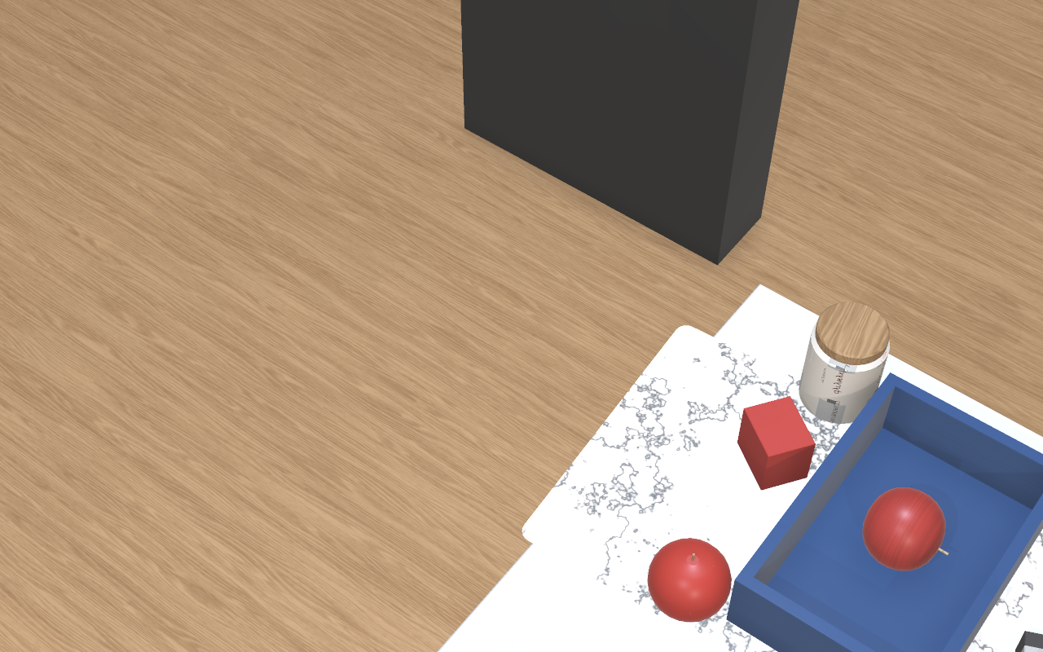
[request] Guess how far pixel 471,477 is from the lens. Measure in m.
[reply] 2.67 metres.
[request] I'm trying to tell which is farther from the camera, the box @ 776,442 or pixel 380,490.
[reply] Pixel 380,490.
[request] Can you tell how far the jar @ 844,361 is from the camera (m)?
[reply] 1.60 metres.
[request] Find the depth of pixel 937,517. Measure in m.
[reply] 1.52 metres.
